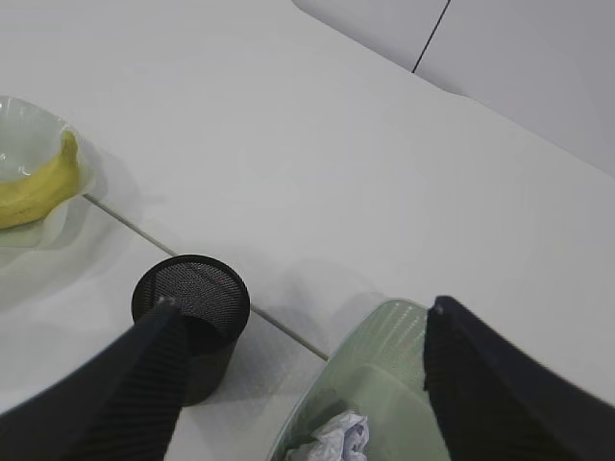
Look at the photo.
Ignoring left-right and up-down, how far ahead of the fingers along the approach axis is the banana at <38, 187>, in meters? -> 0.315
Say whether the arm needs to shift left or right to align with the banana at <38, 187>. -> left
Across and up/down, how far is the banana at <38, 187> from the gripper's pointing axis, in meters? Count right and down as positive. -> (-0.239, 0.087)
